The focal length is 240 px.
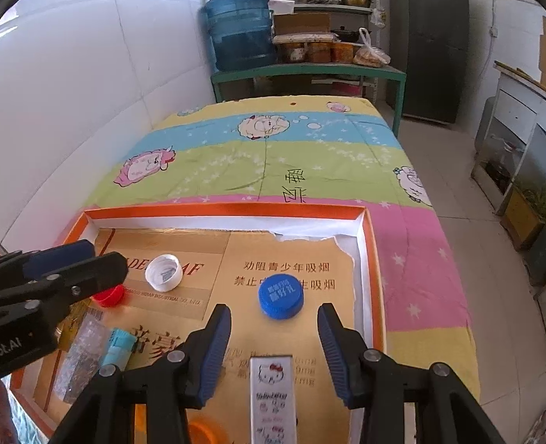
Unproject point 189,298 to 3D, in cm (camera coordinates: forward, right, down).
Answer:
(16.6, -6.3, 5.7)

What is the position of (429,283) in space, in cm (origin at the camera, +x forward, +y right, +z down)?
(15.6, 12.5, 4.6)

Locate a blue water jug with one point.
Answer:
(240,26)

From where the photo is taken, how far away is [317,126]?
0.361m

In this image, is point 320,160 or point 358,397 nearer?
point 358,397

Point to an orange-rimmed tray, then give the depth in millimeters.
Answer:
[224,209], 195 millimeters

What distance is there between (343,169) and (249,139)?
0.503 ft

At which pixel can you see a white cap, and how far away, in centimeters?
(163, 272), 17.9 centimeters

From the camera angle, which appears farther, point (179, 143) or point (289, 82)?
point (289, 82)

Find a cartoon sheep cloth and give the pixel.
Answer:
[279, 155]

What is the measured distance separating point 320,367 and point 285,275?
0.216ft

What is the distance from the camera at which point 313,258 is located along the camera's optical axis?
0.180 m

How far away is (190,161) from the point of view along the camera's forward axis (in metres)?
0.321

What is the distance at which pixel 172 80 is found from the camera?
592 mm

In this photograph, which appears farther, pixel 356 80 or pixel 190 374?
pixel 356 80

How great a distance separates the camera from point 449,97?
1430 mm

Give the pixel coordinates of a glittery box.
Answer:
[82,358]

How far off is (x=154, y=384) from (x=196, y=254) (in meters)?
0.144

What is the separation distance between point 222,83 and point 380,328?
3.663ft

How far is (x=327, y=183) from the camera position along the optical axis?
0.252 meters

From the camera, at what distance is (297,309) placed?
0.488ft

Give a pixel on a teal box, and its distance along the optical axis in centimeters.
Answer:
(119,347), 12.7 centimeters

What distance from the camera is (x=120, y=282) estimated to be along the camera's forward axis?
0.113 metres
